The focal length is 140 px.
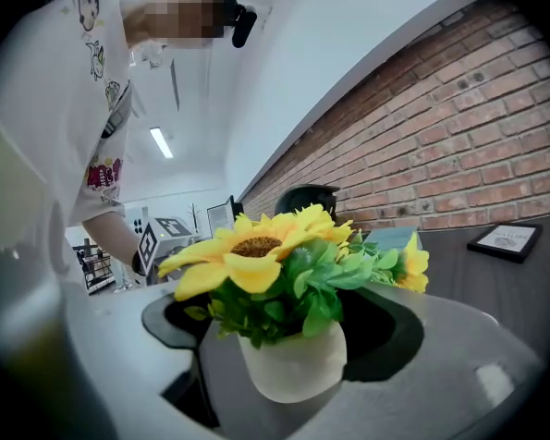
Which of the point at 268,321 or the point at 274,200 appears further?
the point at 274,200

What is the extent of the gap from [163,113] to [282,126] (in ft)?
8.158

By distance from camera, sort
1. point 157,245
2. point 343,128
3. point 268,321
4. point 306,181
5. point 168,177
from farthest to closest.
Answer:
point 168,177 → point 306,181 → point 343,128 → point 157,245 → point 268,321

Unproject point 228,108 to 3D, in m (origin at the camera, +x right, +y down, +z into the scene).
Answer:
(-0.846, -2.017, 2.046)

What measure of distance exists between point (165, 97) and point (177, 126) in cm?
77.3

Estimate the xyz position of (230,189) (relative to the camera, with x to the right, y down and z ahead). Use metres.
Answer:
(-1.035, -0.715, 3.128)

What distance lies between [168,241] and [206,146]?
12.493 feet

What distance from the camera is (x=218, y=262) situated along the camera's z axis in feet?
0.275

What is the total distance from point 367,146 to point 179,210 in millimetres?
4113

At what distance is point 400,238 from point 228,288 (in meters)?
0.459

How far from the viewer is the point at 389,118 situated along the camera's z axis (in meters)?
0.375

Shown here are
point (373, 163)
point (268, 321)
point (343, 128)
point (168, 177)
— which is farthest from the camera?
point (168, 177)

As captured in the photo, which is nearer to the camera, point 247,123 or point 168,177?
point 247,123

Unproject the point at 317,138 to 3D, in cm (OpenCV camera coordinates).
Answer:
(25.9, -49.2, 74.8)

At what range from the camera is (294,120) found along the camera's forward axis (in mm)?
701

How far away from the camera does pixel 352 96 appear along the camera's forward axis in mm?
467

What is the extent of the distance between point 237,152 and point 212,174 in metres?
2.041

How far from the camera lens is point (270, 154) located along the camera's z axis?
3.464ft

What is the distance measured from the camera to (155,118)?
1.692 metres

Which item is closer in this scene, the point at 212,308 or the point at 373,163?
the point at 212,308

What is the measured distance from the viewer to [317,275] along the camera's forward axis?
83 mm

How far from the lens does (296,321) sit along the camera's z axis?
0.084m

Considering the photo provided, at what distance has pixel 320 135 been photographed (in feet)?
2.368
